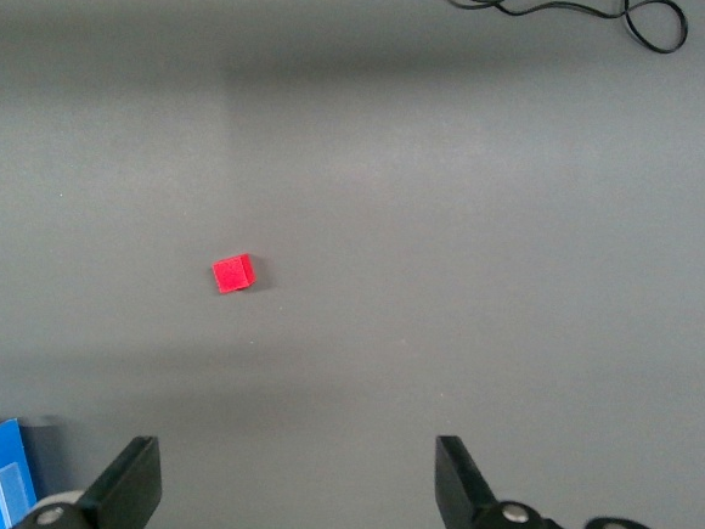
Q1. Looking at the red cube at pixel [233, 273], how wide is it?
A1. around 4.3 cm

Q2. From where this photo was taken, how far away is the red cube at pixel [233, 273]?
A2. around 55.2 cm

